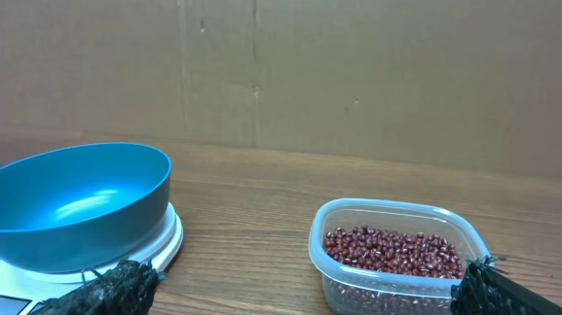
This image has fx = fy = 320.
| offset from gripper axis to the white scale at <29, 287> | 25 cm left; 15 cm down |
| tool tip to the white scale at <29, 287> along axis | 14 cm |
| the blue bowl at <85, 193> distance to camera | 37 cm |
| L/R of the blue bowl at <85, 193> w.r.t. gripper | Left |
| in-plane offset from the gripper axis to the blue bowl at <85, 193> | 27 cm left; 12 cm down |
